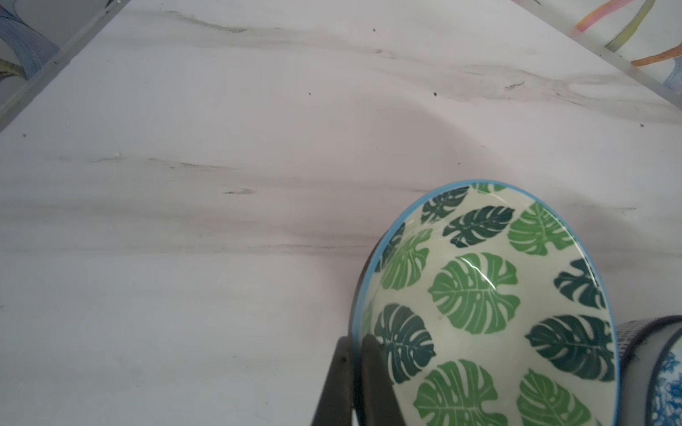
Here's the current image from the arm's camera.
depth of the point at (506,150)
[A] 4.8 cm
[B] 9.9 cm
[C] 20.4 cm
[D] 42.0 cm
C
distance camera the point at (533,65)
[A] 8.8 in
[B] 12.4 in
A
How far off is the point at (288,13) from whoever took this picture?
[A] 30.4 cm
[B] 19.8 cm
B
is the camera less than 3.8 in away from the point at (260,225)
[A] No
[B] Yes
A
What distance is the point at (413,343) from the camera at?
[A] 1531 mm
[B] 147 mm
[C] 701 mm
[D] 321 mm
B
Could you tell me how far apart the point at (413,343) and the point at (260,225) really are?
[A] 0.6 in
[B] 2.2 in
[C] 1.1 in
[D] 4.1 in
D
